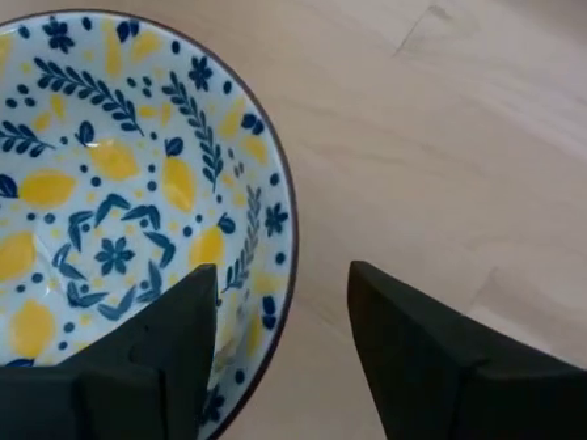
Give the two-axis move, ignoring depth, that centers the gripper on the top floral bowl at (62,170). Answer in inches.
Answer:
Left by 2.8 inches, up by 0.7 inches.
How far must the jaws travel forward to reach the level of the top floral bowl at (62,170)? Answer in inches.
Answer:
1.8 inches.
